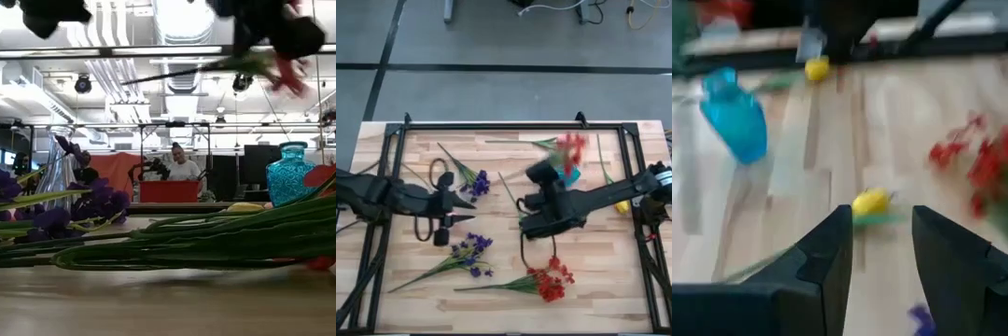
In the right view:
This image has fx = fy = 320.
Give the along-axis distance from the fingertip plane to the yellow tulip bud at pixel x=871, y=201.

Around 243 mm.

